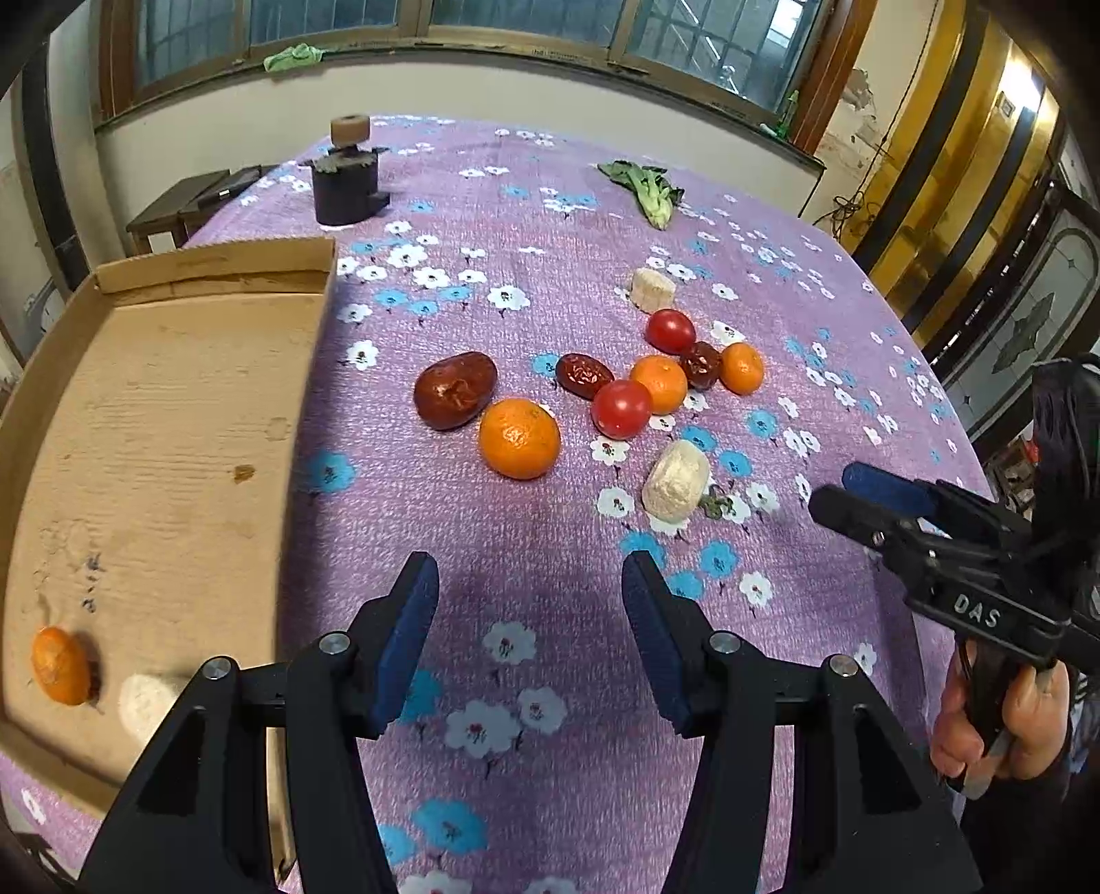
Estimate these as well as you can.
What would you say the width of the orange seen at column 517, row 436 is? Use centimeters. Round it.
3 centimeters
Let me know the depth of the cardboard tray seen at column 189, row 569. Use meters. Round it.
0.13 meters
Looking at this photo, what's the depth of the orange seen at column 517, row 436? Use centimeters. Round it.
17 centimeters
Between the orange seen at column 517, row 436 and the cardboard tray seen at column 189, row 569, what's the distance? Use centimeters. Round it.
15 centimeters
